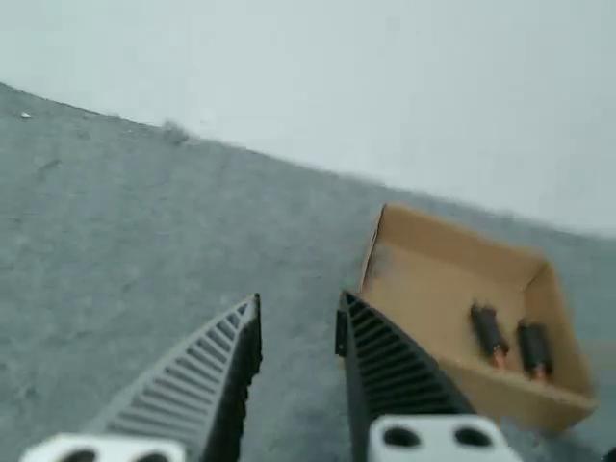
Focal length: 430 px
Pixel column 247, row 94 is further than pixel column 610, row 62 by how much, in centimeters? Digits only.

8.8

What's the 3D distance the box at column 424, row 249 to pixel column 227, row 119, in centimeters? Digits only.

26.5

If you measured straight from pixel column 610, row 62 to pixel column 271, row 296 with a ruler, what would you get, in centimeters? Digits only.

36.3

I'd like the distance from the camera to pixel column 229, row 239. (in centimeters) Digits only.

35.5

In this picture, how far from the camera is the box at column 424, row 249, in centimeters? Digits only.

40.4

